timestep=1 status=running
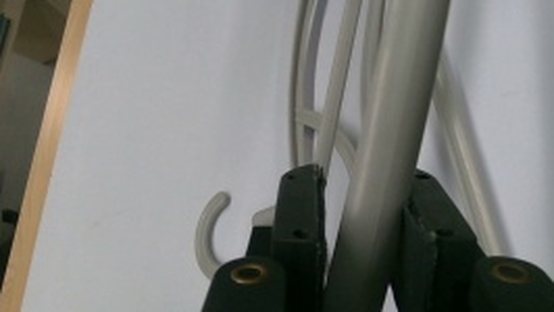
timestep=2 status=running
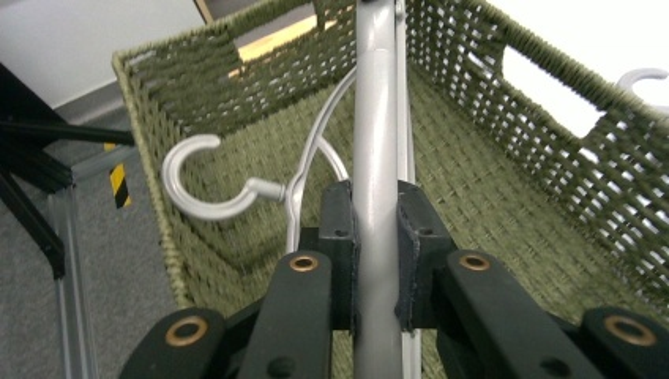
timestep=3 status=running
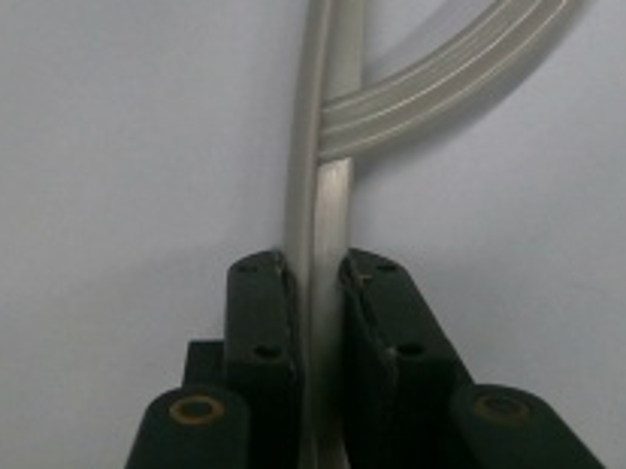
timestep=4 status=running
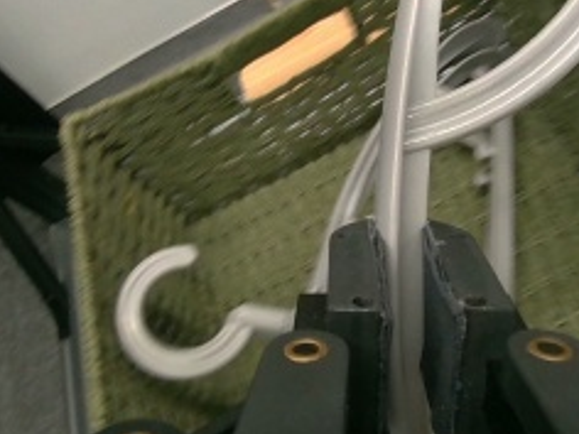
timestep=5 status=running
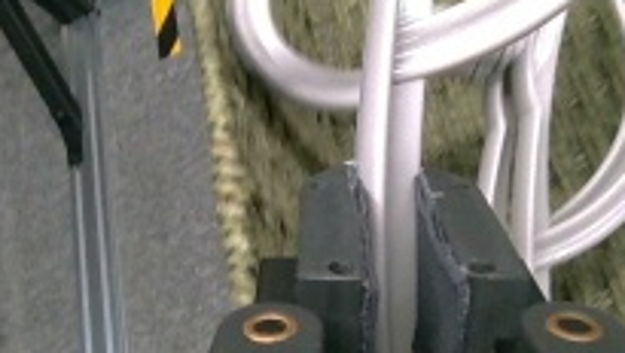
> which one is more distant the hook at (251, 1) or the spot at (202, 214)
spot at (202, 214)
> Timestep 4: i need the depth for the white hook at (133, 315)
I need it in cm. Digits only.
25.1
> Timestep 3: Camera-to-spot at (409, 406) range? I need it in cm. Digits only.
7.3
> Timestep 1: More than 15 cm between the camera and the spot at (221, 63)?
Yes.
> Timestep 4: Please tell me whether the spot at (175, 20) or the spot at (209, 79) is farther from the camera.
spot at (175, 20)
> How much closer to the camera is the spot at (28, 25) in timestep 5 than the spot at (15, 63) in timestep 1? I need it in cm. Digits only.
97.4
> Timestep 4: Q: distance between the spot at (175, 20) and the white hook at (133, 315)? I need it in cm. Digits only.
129.0
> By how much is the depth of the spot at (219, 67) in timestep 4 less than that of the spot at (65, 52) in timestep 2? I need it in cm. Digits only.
78.9
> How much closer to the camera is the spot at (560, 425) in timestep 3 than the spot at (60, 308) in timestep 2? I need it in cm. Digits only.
89.6
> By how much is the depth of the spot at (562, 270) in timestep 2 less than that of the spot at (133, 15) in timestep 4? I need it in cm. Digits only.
110.2
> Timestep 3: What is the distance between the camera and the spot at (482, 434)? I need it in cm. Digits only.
6.6
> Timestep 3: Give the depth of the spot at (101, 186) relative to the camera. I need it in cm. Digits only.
10.8
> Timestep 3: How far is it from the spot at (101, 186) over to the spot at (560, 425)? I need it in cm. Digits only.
7.8
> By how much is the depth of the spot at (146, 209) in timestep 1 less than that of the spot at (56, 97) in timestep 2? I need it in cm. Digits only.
80.4
